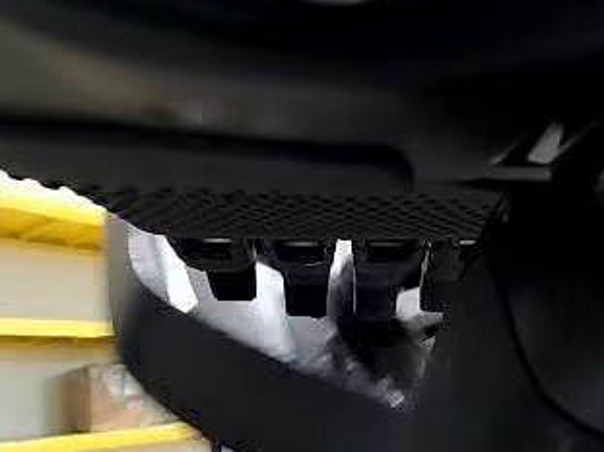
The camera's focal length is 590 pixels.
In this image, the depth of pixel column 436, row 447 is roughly 7 centimeters.
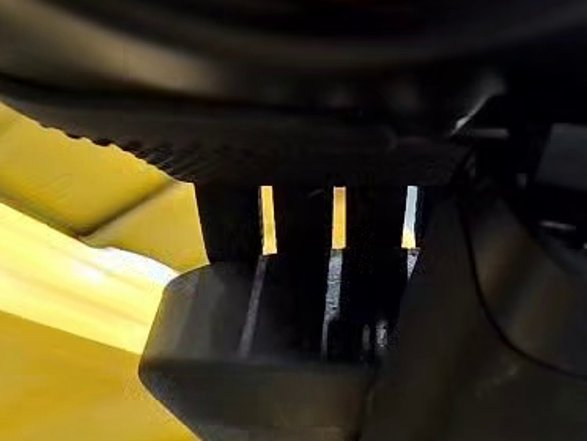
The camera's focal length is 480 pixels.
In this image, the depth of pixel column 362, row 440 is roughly 8 centimeters.
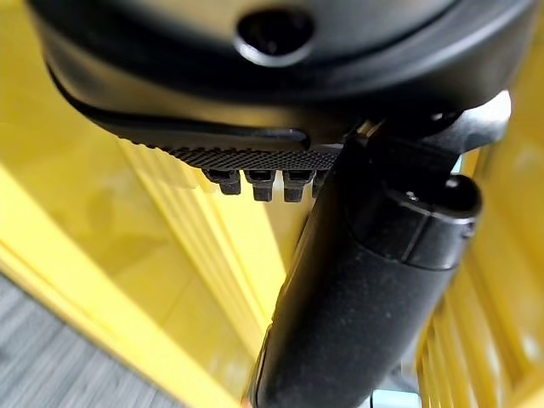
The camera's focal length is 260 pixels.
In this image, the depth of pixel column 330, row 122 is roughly 6 centimeters.
